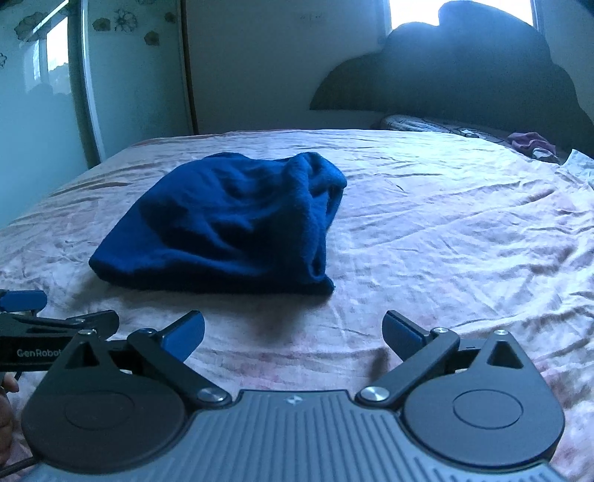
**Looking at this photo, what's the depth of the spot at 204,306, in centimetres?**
18.7 centimetres

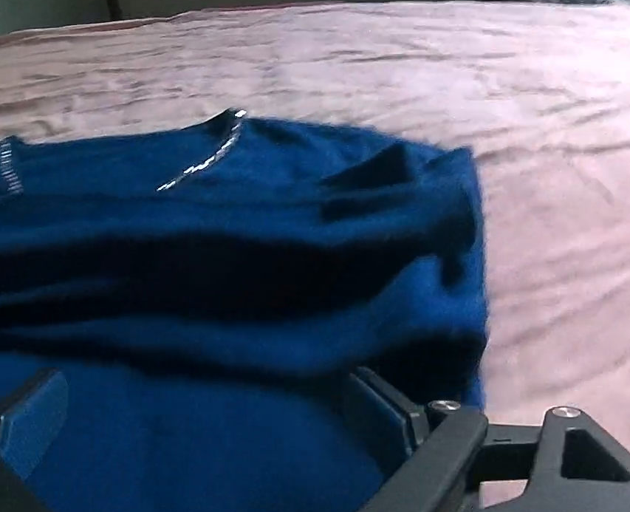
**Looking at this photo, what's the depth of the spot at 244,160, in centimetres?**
33.4 centimetres

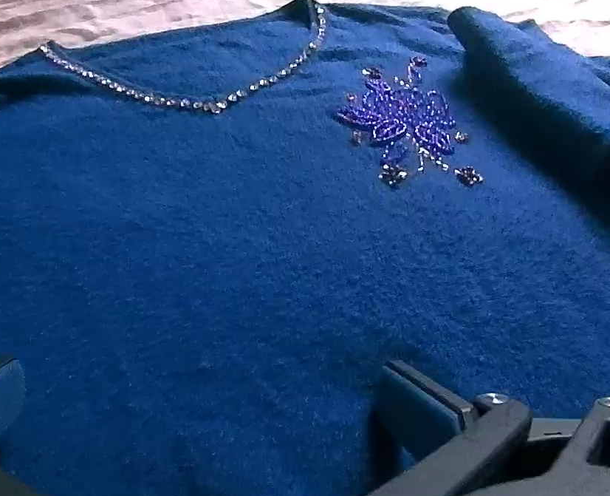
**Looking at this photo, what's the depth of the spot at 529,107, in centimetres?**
24.8 centimetres

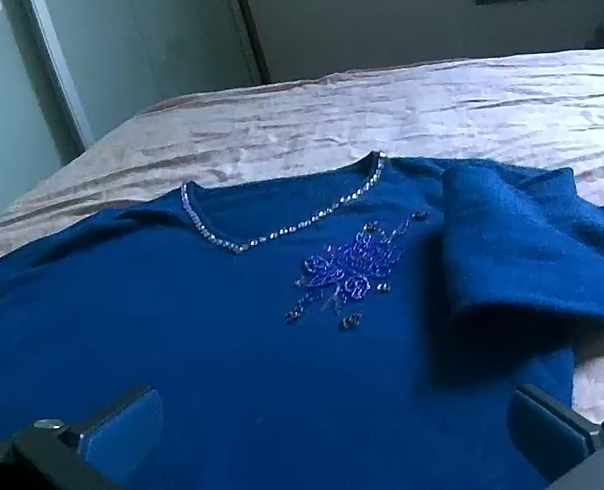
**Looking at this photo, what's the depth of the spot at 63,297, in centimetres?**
38.7 centimetres

